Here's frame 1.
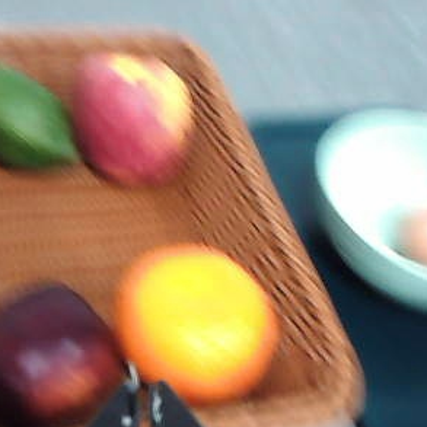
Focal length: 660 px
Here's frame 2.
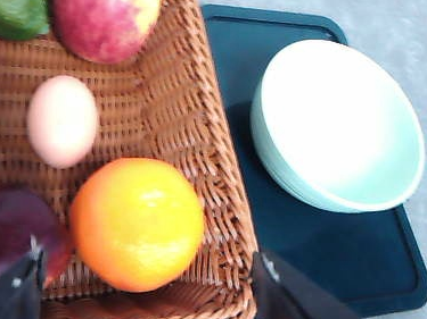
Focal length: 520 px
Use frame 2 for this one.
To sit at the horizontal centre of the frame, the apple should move right.
